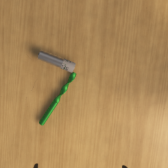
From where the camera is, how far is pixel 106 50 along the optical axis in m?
0.343

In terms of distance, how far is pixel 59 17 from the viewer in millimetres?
320

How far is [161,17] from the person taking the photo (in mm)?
350

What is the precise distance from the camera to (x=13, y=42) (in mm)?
313

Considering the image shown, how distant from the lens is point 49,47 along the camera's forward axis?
32.5 centimetres

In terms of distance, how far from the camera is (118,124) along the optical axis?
36.8cm

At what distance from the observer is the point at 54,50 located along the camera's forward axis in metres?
0.328
